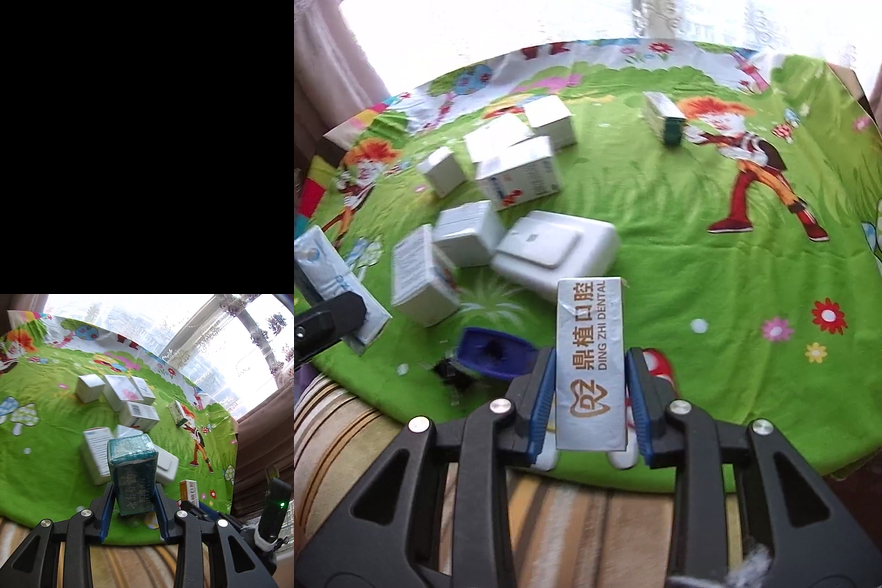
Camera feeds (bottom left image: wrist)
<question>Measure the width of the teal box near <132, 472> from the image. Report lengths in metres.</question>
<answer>around 0.030 metres</answer>
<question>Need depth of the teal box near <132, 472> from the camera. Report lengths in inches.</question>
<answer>around 3.4 inches</answer>
